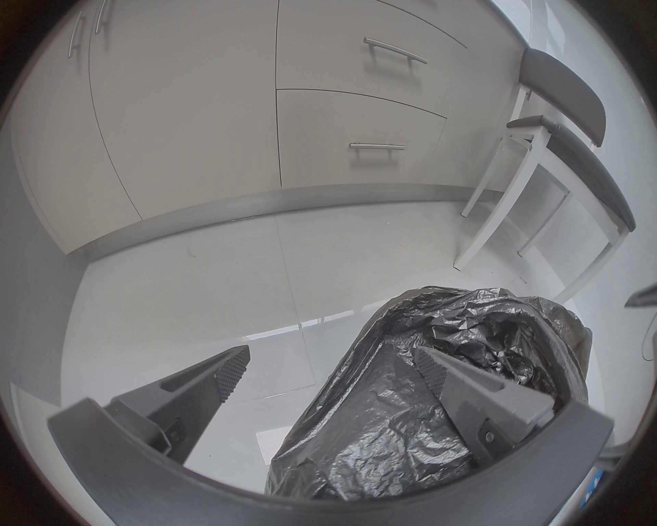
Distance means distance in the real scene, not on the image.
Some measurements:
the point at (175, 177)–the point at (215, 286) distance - 25.7 centimeters
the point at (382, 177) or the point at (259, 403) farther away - the point at (382, 177)
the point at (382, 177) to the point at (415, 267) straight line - 27.0 centimeters
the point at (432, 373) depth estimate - 7.3 centimeters
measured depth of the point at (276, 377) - 25.8 centimeters
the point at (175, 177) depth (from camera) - 28.3 centimeters
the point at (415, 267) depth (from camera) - 43.7 centimeters
